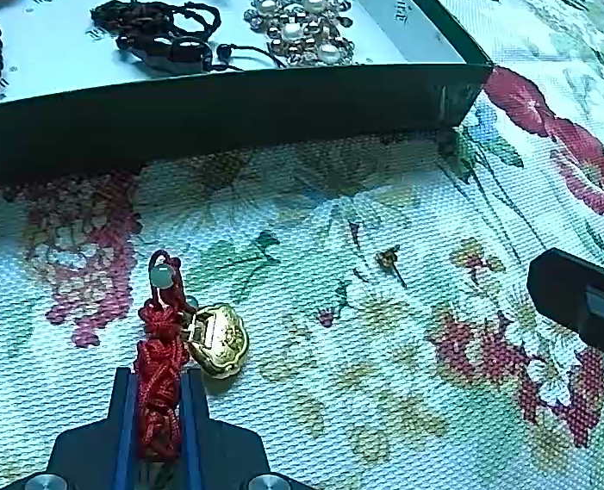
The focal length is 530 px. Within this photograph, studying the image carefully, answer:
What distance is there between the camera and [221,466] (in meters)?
0.082

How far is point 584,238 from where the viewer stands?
0.207m

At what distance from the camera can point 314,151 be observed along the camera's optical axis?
0.188 metres

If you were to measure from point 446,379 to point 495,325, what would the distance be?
2.9 centimetres

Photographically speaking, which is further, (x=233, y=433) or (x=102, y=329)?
(x=102, y=329)

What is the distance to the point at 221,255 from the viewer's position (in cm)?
15.5

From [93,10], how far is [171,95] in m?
0.091

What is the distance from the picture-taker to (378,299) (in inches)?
6.34

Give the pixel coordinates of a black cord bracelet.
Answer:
(160, 30)

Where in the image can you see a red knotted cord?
(160, 381)

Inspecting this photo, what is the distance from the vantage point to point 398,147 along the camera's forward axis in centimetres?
20.1

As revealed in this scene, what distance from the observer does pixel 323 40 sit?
0.217 metres

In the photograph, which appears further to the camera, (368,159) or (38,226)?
(368,159)

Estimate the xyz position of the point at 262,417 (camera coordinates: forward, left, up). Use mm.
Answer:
(132, 9, -44)

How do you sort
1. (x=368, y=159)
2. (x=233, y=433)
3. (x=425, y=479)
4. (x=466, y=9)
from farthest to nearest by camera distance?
(x=466, y=9) → (x=368, y=159) → (x=425, y=479) → (x=233, y=433)

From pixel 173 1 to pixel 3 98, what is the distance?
0.095 m

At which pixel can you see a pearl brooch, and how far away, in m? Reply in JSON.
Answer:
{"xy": [302, 26], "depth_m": 0.213}

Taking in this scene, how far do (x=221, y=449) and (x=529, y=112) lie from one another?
0.229 metres

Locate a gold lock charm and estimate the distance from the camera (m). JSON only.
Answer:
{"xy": [218, 338], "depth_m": 0.134}

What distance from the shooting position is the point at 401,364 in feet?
0.497

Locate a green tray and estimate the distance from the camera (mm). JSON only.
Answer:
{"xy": [74, 129], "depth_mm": 138}

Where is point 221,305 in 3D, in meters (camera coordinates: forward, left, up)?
(0.140, 0.021, -0.016)
